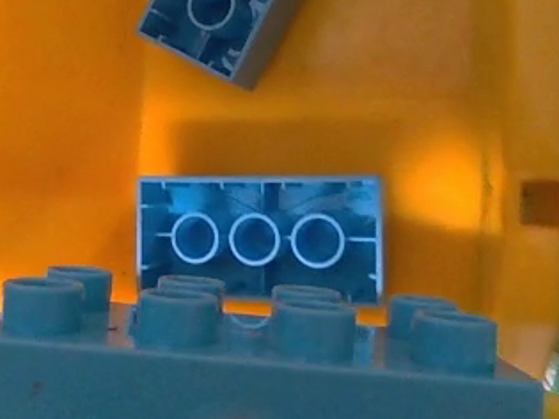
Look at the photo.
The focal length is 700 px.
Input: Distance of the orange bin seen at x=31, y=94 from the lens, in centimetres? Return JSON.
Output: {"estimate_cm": 15.5}
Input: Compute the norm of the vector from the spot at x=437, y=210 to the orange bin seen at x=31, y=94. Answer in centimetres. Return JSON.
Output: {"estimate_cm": 10.6}
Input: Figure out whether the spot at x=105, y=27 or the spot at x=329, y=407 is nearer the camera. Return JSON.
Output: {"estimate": "spot at x=329, y=407"}
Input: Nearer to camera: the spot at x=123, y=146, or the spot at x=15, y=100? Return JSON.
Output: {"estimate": "spot at x=15, y=100"}
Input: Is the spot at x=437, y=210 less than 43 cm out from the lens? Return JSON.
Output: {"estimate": true}
